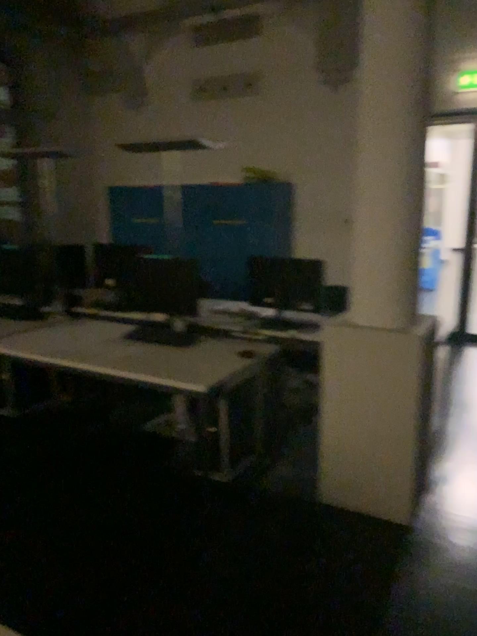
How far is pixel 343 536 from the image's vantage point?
2.51m

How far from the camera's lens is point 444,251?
7.89ft

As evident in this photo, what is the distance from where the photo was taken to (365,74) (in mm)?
2383

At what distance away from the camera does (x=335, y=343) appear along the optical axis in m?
2.58

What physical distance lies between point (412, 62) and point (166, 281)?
1.74 metres

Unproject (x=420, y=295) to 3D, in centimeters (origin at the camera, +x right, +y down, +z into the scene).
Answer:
(87, -7, 255)

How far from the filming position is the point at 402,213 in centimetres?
248

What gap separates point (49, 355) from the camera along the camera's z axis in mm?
2986

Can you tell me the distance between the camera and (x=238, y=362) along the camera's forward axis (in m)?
2.83

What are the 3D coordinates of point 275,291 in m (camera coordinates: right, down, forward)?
(0.25, -0.13, 3.53)

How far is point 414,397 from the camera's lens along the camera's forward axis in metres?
2.50

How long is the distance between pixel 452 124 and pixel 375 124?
1.07ft

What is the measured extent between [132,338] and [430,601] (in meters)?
2.06

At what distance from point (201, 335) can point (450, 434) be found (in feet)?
5.17

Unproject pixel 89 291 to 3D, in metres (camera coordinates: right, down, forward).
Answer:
(-1.23, -0.17, 4.43)

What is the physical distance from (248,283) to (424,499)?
170 cm

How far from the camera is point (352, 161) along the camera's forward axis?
8.16ft

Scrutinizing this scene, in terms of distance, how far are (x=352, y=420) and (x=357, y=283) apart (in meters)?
0.68
